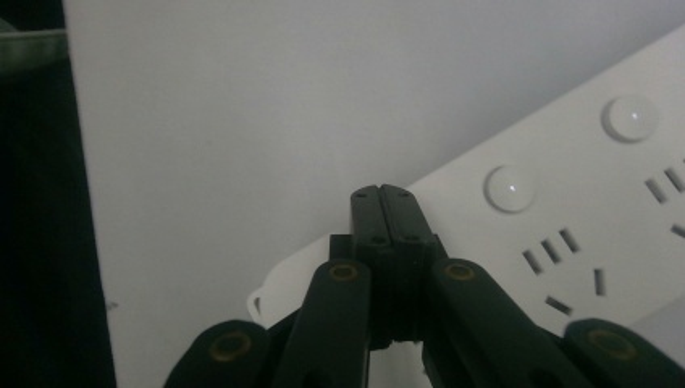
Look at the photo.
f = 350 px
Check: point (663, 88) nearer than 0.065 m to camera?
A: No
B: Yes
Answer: A
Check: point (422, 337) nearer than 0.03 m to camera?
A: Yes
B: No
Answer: B
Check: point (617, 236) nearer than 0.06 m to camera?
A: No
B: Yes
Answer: A
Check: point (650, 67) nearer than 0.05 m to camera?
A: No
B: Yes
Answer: A
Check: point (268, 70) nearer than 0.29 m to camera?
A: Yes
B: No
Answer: A
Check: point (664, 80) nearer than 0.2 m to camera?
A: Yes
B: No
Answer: A
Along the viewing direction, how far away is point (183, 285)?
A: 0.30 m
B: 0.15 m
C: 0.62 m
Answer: B
